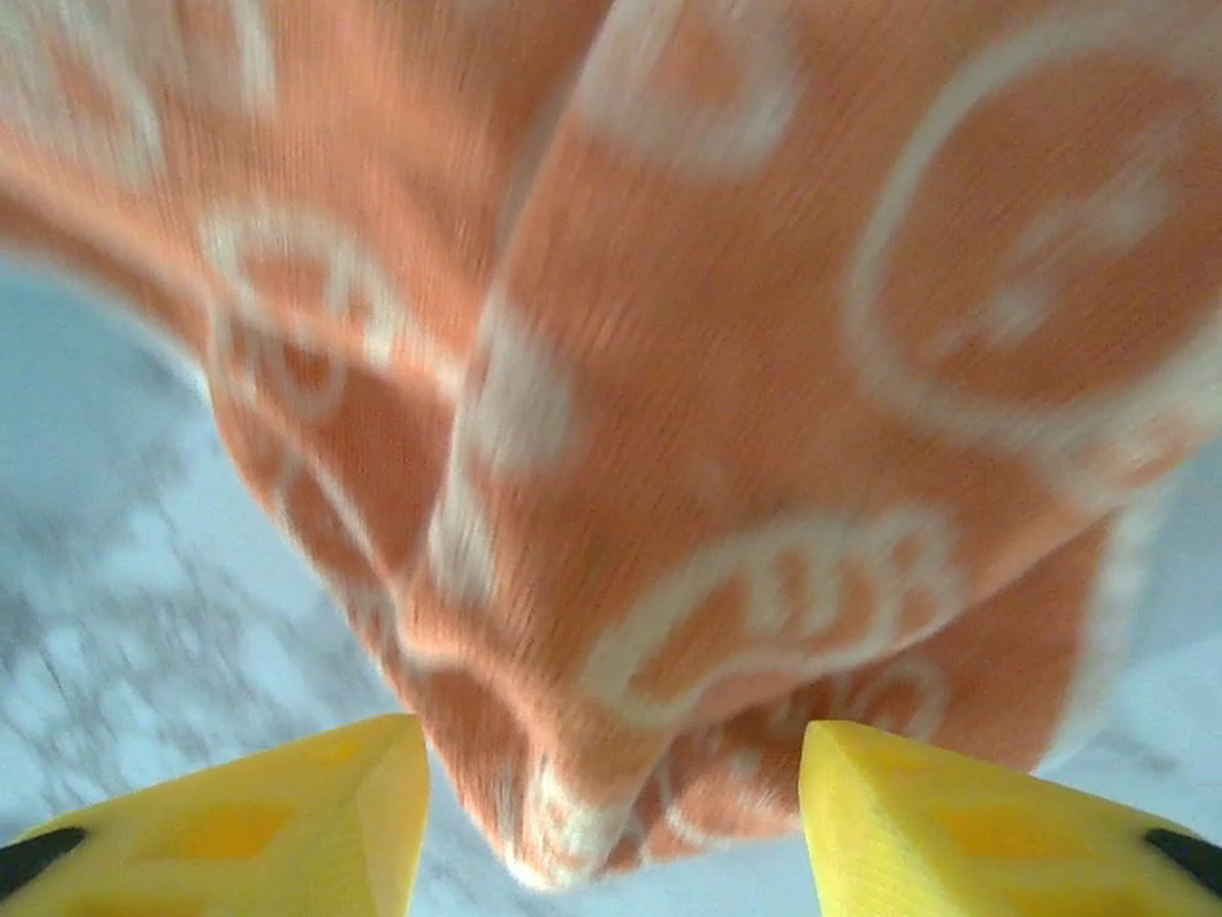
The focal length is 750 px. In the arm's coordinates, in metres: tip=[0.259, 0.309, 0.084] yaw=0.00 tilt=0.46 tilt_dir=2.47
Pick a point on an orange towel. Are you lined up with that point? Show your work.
Orange towel: pixel (722, 495)
Spot straight below the gripper: (736, 591)
Offset right in the image ≈ 0.011 m
Offset up in the image ≈ 0.033 m
Image right, in the arm's axes = (cos(yaw), sin(yaw)) = (cos(0.00), sin(0.00)) = (1.000, 0.000)
Image up, in the arm's axes = (-sin(yaw), cos(yaw)) = (0.000, 1.000)
Move = offset right × image right + offset up × image up = 0.011 × (1.000, 0.000) + 0.033 × (0.000, 1.000) = (0.011, 0.033) m
Target = tip + move = (0.259, 0.309) + (0.011, 0.033) = (0.270, 0.342) m
Length of the move = √(0.011² + 0.033²) = 0.035 m
Lined up (within 0.02 m)? 0.035 ≥ 0.02, so no
